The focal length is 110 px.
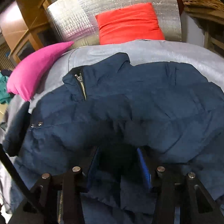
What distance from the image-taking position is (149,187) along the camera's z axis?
55 millimetres

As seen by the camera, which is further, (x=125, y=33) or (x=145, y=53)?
(x=125, y=33)

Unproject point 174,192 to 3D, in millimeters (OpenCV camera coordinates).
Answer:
(37, 47, 41)

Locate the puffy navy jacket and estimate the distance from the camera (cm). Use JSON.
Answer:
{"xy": [150, 103], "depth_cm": 14.3}

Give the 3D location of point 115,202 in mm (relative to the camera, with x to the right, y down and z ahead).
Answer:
(2, 94, 81)

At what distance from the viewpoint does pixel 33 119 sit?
25.7 centimetres

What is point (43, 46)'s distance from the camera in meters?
0.618

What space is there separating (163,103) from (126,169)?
99 millimetres

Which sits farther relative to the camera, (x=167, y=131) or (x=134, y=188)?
(x=167, y=131)

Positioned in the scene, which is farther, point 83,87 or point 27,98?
point 27,98

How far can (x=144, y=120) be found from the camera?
127mm

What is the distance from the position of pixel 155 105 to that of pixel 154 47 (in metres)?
0.316

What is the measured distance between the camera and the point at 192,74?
137mm

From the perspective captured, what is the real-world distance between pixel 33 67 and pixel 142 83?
486 mm

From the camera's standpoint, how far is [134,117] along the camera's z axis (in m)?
0.135

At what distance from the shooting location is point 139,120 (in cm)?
13.1

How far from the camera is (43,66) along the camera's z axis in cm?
39.5

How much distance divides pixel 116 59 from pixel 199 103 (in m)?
0.196
